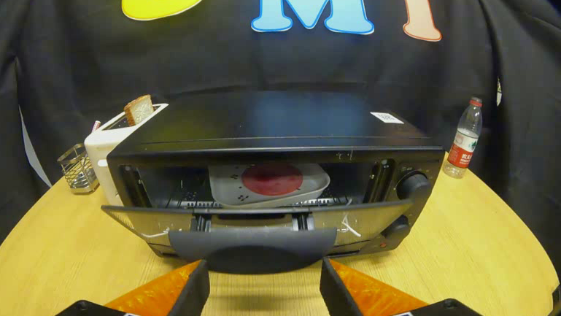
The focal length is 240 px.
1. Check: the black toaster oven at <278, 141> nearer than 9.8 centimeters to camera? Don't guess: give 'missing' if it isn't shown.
no
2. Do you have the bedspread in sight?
no
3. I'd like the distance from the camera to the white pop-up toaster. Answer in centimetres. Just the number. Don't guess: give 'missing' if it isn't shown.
31.4
